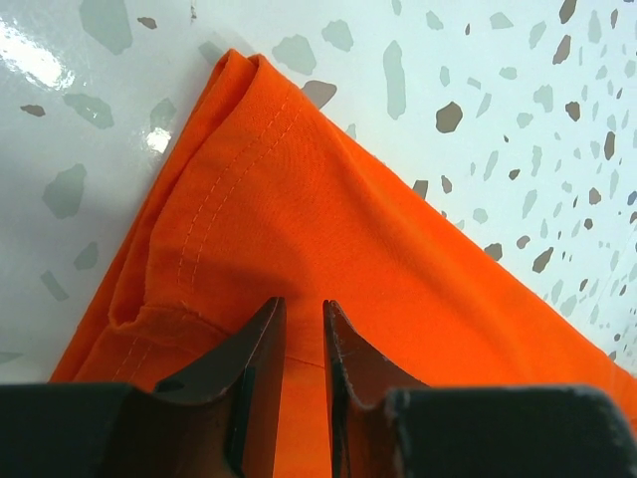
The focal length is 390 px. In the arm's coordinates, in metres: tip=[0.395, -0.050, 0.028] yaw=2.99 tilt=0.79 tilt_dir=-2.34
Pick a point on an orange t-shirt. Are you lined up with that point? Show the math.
Orange t-shirt: pixel (266, 204)
Where the gripper would land, going straight down: (288, 295)
Offset right in the picture ≈ -0.010 m
Offset up in the picture ≈ 0.038 m
Picture right, in the arm's axes = (cos(yaw), sin(yaw)) = (cos(2.99), sin(2.99)) = (-0.989, 0.151)
Picture up, in the arm's axes = (-sin(yaw), cos(yaw)) = (-0.151, -0.989)
Move = offset right × picture right + offset up × picture up = -0.010 × (-0.989, 0.151) + 0.038 × (-0.151, -0.989) = (0.004, -0.039) m
Goal = tip + move = (0.395, -0.050) + (0.004, -0.039) = (0.399, -0.089) m
Distance to move = √(0.004² + (-0.039)²) = 0.039 m
Lined up (within 0.02 m)? 0.039 ≥ 0.02, so no
